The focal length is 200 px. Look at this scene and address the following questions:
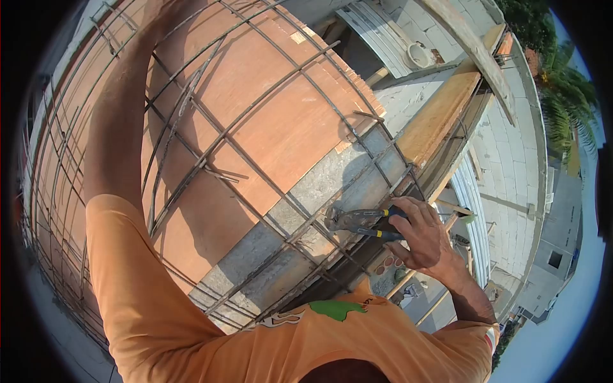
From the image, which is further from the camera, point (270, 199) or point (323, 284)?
point (323, 284)

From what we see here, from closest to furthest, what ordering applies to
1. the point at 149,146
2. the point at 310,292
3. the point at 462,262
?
1. the point at 149,146
2. the point at 462,262
3. the point at 310,292

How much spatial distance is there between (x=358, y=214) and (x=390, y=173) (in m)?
0.101

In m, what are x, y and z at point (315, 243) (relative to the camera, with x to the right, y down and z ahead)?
(0.004, 0.087, 0.321)

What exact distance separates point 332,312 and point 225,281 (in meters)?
0.195

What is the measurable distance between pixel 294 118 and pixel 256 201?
0.128 meters

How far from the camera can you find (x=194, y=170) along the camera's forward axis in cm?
22.3

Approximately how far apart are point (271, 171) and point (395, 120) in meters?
0.589

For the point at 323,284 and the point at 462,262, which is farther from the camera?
the point at 323,284

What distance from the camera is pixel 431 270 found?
24.8cm

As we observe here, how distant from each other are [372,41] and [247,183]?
1783 mm

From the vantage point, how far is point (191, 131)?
228 mm

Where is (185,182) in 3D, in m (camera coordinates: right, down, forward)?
(-0.171, -0.013, 0.223)

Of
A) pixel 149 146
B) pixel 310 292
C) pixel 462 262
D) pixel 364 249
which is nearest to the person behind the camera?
pixel 149 146

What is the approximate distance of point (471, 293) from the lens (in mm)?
218

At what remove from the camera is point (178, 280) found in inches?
9.86

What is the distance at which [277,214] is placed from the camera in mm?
294

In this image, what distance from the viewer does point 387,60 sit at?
1.351 m

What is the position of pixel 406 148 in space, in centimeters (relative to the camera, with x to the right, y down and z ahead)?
(21.2, -9.7, 39.8)

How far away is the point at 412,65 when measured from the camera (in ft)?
4.473

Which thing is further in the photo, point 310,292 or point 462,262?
point 310,292

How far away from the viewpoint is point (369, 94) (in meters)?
0.278

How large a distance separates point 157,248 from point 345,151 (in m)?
0.354
